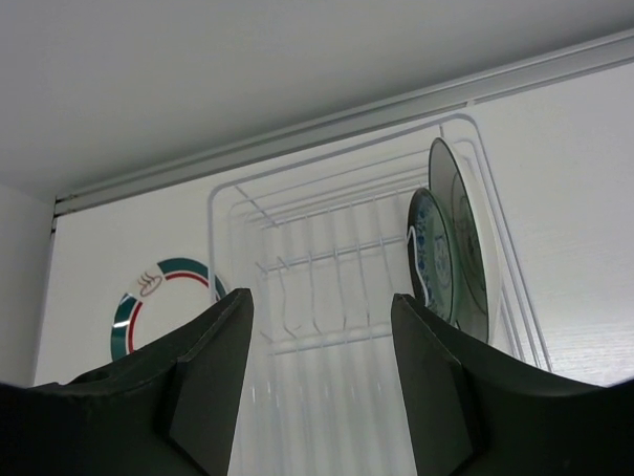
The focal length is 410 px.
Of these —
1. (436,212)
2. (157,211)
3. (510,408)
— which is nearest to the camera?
(510,408)

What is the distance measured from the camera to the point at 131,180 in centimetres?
73.4

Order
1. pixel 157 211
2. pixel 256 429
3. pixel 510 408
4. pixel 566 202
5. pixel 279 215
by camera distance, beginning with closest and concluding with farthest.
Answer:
1. pixel 510 408
2. pixel 566 202
3. pixel 256 429
4. pixel 279 215
5. pixel 157 211

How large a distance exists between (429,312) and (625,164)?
1.527 ft

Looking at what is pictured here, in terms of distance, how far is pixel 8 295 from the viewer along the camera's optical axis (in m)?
0.758

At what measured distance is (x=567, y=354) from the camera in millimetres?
410

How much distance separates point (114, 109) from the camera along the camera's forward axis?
60.6cm

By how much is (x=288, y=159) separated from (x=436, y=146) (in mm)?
295

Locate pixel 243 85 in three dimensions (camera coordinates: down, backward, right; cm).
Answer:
(-21.3, -57.8, -10.2)

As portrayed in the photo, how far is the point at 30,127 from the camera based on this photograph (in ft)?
2.067

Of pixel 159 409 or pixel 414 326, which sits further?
pixel 414 326

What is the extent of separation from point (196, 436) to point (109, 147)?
70.5cm

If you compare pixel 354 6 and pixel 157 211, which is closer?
pixel 354 6

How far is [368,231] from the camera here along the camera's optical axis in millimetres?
533

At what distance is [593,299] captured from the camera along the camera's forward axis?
0.418m

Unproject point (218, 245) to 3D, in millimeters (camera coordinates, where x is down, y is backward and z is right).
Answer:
(12, -608, -144)

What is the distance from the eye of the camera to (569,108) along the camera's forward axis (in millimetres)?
492

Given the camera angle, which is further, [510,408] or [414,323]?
[414,323]

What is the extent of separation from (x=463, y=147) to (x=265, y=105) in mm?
291

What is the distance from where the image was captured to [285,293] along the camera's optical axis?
1.789ft

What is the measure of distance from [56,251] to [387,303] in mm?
590

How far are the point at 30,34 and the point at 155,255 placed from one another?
0.318 meters

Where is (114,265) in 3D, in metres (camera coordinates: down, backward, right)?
(0.045, -0.664, -0.324)
